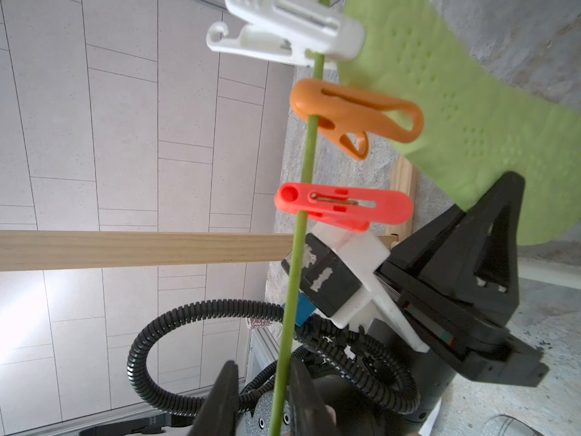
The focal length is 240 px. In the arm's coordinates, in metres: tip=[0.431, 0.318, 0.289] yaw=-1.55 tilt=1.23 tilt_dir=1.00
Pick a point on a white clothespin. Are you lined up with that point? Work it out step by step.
White clothespin: at (293, 29)
Spot straight below the gripper: (443, 335)
Error right in the picture ≈ 0.018 m (measured in the arm's xy plane; from this camera angle, the point appears left of the landing spot)
Error up in the picture ≈ 0.121 m
Picture right, in the arm's axes = (cos(yaw), sin(yaw)) = (cos(-1.55), sin(-1.55)) = (0.021, -1.000)
Picture up, in the arm's axes = (-sin(yaw), cos(yaw)) = (1.000, 0.021)
Move = error right * picture right + error up * picture up = 0.018 * (0.021, -1.000) + 0.121 * (1.000, 0.021) = (0.121, -0.015) m
Goal = tip + move = (0.431, 0.318) + (0.121, -0.015) = (0.552, 0.303) m
Length of the move = sqrt(0.121^2 + (-0.015)^2) = 0.122 m
Lined up (within 0.02 m)? 0.122 >= 0.02, so no
